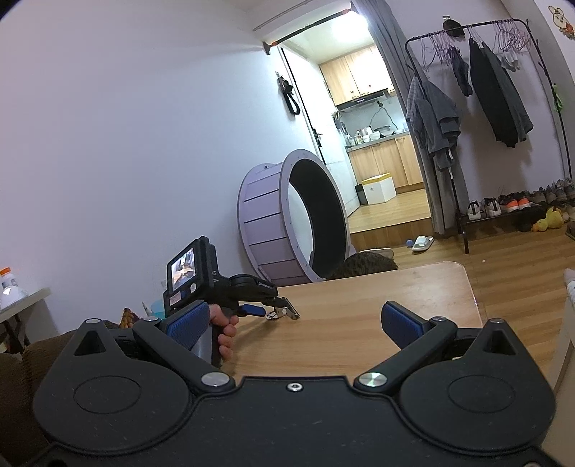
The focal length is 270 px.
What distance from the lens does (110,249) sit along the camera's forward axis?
2.791ft

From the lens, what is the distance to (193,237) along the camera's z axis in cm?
122.0

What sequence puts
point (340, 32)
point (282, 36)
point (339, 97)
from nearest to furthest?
point (282, 36), point (340, 32), point (339, 97)

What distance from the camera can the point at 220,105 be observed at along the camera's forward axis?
1511 millimetres

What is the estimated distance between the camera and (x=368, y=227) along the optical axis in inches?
89.97

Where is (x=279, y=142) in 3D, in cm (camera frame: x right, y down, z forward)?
(-12.0, -77.3, 204.7)

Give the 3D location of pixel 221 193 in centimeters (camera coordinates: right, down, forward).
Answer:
(-39.9, -24.9, 142.0)

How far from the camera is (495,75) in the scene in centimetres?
99.1

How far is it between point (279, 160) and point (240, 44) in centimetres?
111.5

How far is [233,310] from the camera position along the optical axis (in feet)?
1.207

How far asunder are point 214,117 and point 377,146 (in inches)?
99.99

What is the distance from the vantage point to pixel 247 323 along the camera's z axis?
0.483m

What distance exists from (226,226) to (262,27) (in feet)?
6.688

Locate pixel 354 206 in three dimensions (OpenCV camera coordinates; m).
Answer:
(0.737, -0.411, 3.254)

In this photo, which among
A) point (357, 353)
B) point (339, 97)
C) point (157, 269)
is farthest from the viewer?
point (339, 97)

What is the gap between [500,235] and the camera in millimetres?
1468

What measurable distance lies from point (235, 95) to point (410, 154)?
242.9 centimetres

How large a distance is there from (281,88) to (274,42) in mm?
550

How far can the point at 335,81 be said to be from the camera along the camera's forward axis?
346.8cm

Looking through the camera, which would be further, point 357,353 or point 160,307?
point 160,307

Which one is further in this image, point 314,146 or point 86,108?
point 314,146

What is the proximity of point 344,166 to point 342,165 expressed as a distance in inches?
3.00
